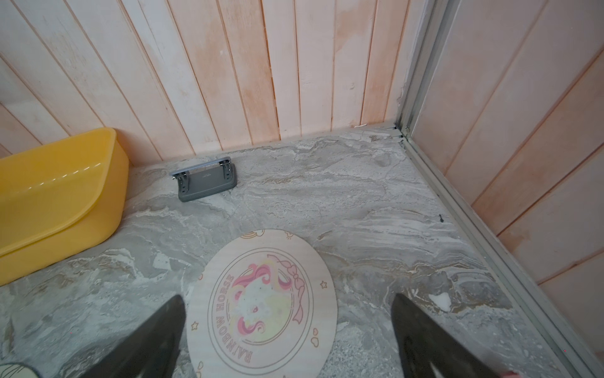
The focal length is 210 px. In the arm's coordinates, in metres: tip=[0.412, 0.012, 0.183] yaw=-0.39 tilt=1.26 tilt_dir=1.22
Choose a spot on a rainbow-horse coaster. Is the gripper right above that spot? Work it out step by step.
Rainbow-horse coaster: pixel (261, 304)
Going straight down, the gripper lands at: (313, 368)
Gap right in the image ≈ -0.059 m
Gap up in the image ≈ 0.058 m
Image right, in the arm's axes = (cos(yaw), sin(yaw)) = (cos(-0.39), sin(-0.39)) = (0.925, -0.380)
Image up, in the arm's axes = (-sin(yaw), cos(yaw)) = (0.380, 0.925)
Move = gap right * image right + gap up * image up = -0.059 * (0.925, -0.380) + 0.058 * (0.380, 0.925) = (-0.033, 0.076) m
Goal = tip + move = (0.412, 0.012) + (-0.033, 0.076) = (0.379, 0.088) m
Distance to move = sqrt((-0.033)^2 + 0.076^2) = 0.083 m
Lined up (within 0.02 m)? 0.083 >= 0.02, so no
